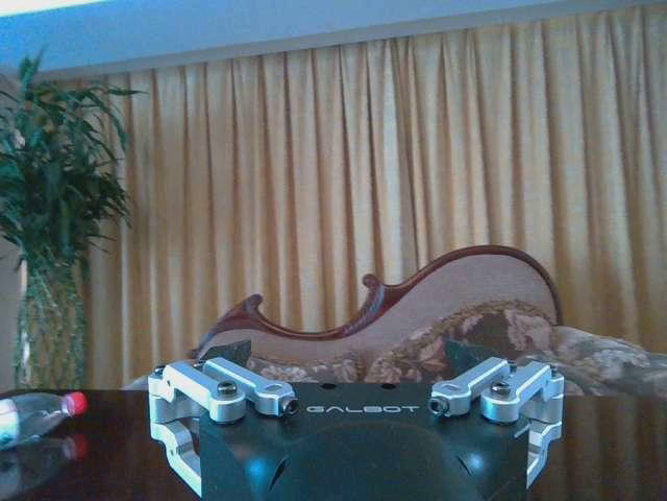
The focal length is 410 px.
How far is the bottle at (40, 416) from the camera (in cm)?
59.0
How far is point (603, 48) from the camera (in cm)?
225.0
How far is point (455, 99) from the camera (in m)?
2.385
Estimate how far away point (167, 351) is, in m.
2.592
